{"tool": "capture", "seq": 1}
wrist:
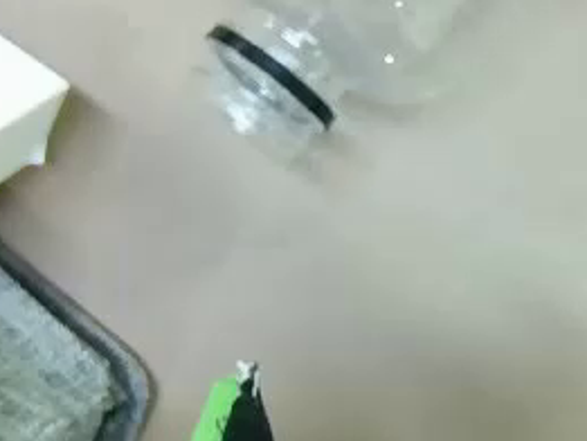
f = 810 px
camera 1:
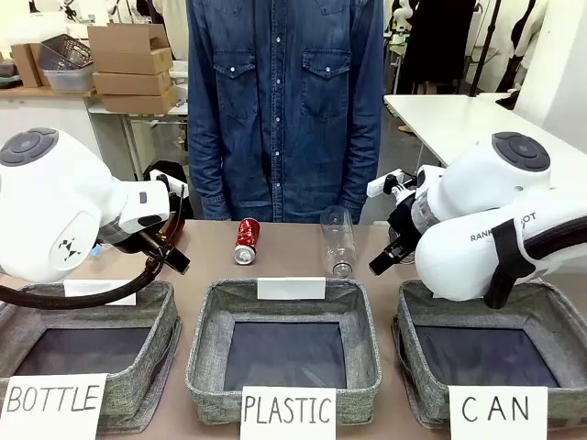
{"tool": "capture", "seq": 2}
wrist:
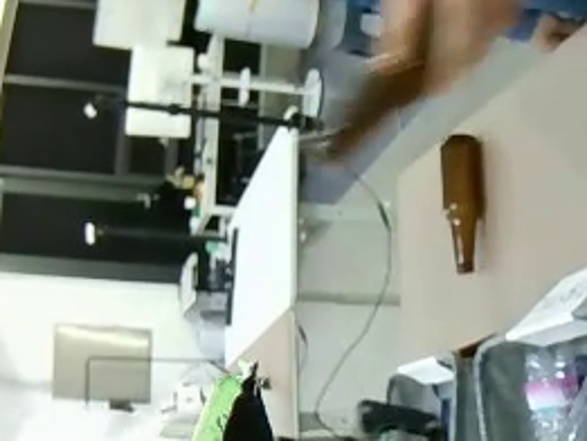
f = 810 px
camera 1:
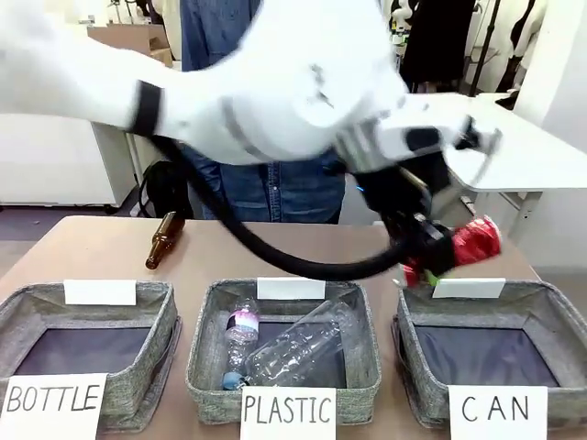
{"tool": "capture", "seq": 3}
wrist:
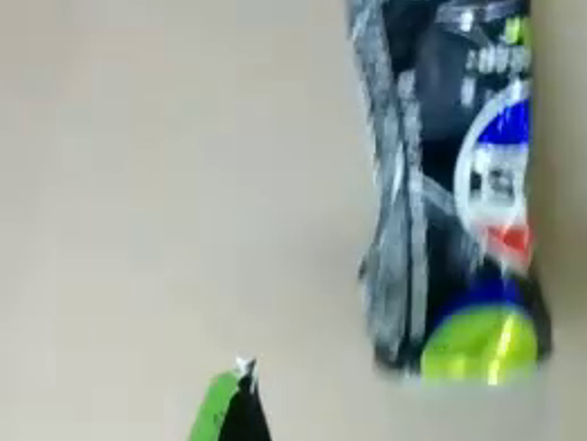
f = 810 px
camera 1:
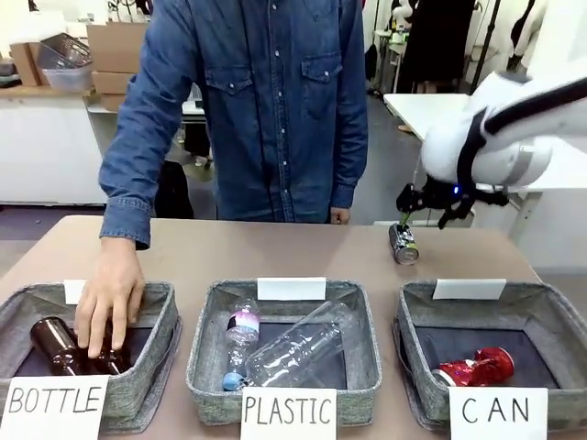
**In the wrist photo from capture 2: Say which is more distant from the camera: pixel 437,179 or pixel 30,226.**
pixel 30,226

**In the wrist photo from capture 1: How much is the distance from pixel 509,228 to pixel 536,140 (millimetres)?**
around 29 mm

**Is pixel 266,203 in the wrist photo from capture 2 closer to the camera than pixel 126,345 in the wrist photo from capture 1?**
nope

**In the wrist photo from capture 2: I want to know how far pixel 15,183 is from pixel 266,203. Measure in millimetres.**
around 4344 mm

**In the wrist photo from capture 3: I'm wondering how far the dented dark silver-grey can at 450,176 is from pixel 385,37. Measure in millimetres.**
around 38 mm

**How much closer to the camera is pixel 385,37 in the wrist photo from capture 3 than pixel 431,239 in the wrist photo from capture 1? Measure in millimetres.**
55 mm

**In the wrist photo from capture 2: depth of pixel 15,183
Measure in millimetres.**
around 6273 mm

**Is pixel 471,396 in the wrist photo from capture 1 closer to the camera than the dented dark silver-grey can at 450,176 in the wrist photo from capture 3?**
nope

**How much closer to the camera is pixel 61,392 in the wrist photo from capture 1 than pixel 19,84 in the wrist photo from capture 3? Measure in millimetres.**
86 mm

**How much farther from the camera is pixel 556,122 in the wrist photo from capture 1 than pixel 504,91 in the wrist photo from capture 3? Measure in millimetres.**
60 mm

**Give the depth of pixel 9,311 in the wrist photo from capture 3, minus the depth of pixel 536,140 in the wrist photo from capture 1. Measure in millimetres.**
64 mm

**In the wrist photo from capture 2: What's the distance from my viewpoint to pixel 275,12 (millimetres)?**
around 4691 mm

